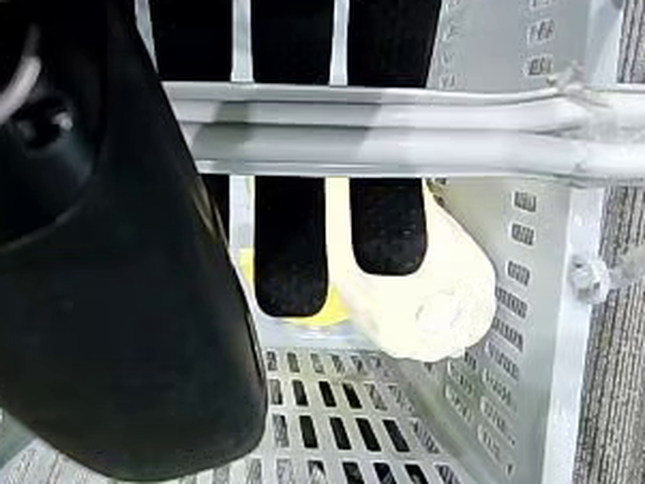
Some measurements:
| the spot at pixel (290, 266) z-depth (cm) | 13.8 |
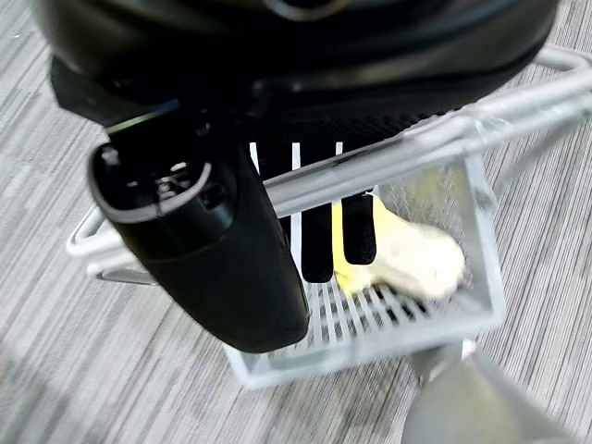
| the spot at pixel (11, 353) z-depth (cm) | 70.8 |
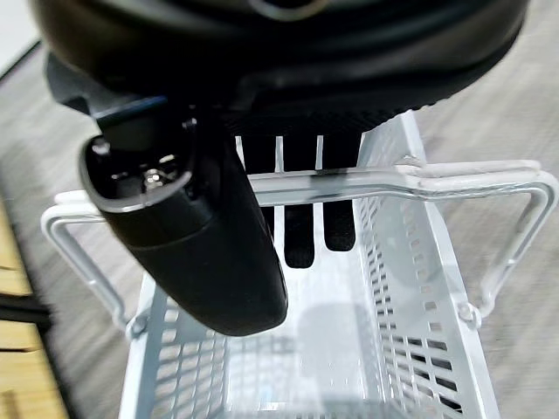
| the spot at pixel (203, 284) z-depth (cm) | 6.6 |
